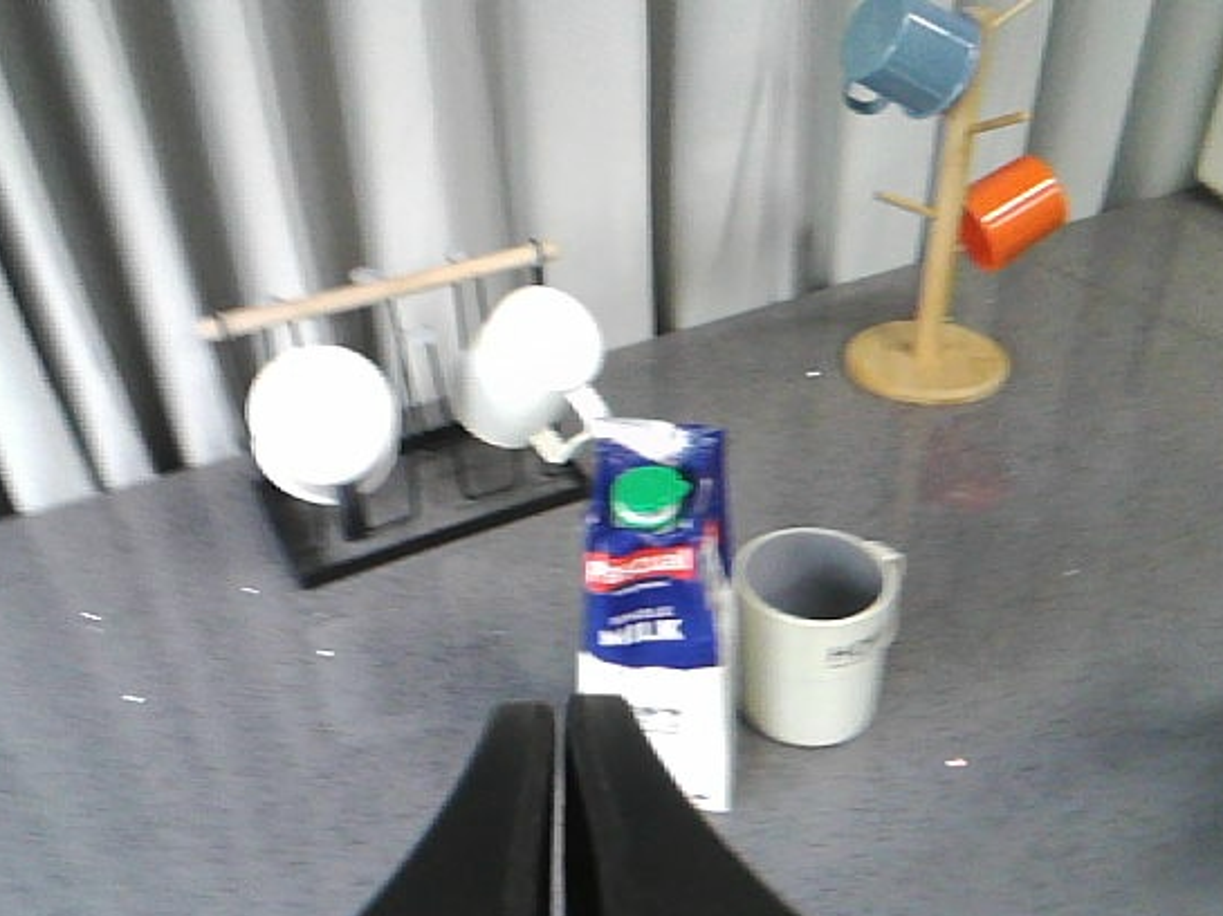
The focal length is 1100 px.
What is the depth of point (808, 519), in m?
0.803
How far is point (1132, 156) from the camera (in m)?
1.136
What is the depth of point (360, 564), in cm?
76.5
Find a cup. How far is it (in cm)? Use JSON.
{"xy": [817, 593], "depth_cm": 64.5}
